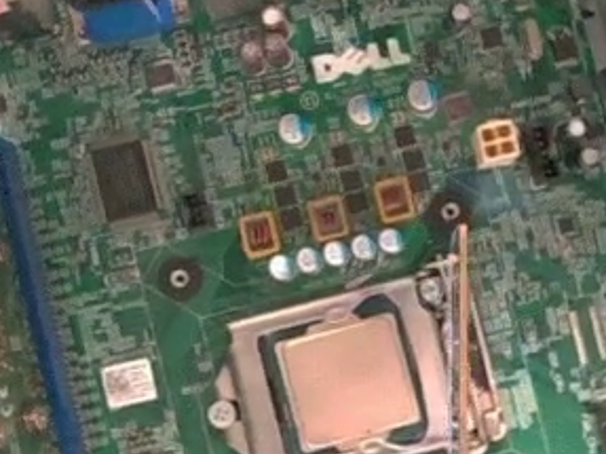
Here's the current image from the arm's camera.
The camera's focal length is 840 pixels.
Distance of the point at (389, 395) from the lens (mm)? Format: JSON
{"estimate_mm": 217}
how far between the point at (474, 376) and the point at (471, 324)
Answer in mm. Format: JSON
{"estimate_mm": 14}
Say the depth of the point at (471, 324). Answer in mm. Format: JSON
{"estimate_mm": 221}
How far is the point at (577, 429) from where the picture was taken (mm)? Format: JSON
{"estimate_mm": 219}
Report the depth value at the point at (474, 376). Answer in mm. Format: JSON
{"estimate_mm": 219}
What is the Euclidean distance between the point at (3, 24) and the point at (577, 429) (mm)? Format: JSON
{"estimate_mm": 183}
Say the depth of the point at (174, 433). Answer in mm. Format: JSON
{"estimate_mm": 226}
